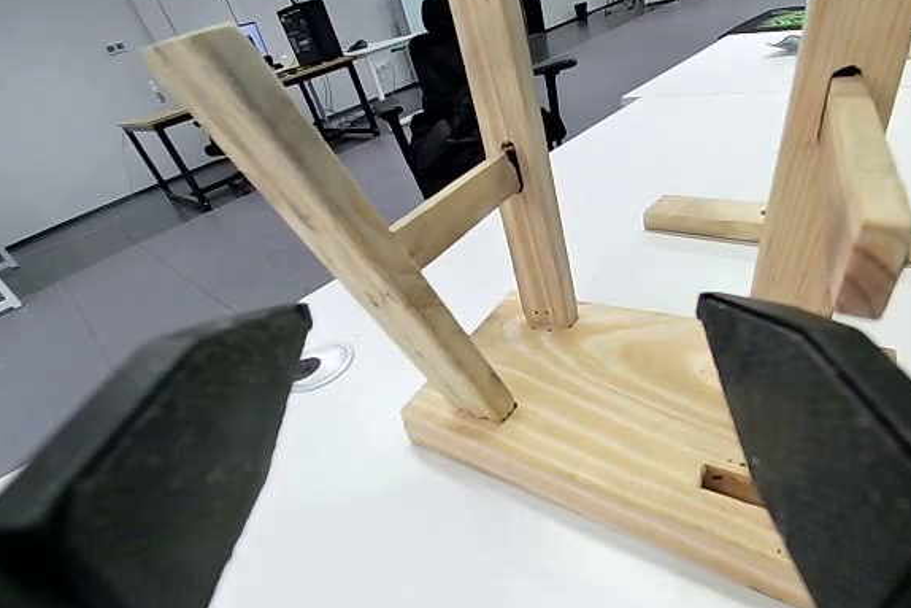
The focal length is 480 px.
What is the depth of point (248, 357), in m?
0.08
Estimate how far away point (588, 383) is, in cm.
26.5
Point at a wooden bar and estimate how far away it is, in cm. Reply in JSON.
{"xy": [210, 69], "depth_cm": 15.2}
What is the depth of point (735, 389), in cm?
8.5
